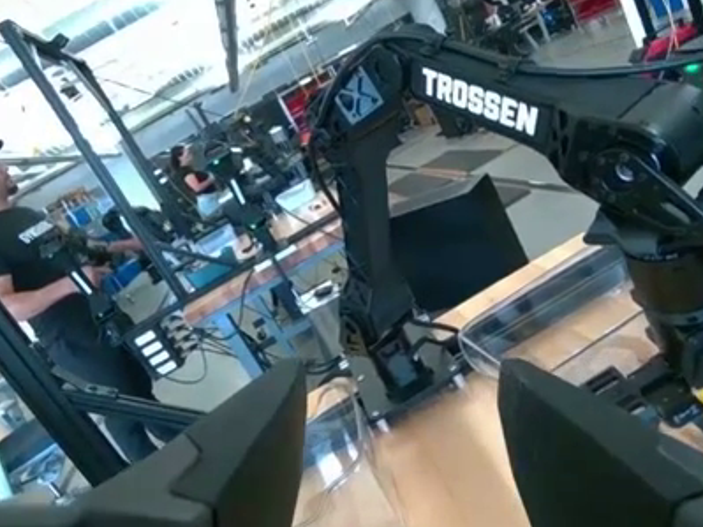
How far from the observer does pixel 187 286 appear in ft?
6.631

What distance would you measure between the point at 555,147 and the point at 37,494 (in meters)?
2.818

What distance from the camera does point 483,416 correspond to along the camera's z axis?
1.975 feet

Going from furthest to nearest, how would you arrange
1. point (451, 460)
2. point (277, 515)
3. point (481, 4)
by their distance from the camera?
point (481, 4) > point (451, 460) > point (277, 515)

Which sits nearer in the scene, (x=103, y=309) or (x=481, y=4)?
(x=103, y=309)

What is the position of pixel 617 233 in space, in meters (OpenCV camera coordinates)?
(0.166, -0.019, 0.351)

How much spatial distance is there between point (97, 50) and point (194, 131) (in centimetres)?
98.7

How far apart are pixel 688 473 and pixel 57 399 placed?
67.9cm

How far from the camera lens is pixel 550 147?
356 millimetres

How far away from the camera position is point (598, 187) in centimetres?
33.6

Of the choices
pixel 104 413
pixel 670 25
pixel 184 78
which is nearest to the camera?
pixel 104 413

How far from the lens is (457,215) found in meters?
2.555

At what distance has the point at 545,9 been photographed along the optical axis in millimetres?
5634

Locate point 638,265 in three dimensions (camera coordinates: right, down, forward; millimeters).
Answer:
(179, 1, 351)

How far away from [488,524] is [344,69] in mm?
392

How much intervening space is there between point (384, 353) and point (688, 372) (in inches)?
14.40

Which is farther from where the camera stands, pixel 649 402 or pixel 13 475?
pixel 13 475

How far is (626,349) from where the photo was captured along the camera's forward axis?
48.0cm

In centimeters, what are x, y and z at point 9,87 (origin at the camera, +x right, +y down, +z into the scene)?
(-259.6, -133.7, 434.0)

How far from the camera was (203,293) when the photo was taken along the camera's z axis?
6.425ft

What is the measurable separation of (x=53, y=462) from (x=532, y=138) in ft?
9.022

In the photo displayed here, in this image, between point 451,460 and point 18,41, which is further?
point 18,41

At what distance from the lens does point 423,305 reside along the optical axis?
2.821 m
